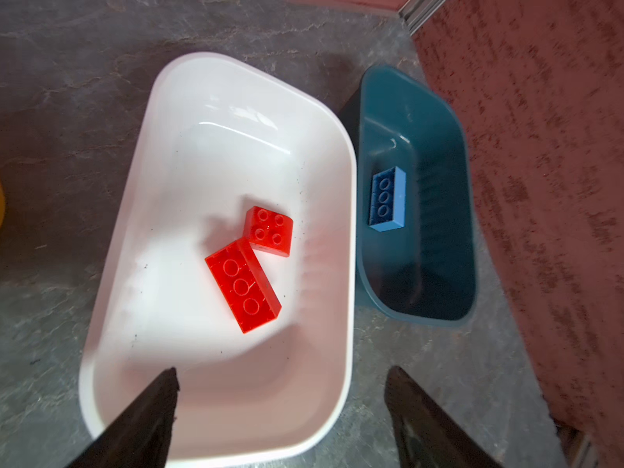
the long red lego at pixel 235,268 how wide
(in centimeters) 3.5
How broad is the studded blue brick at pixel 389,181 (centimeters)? 3.7
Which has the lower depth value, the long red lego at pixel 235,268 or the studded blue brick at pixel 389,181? long red lego
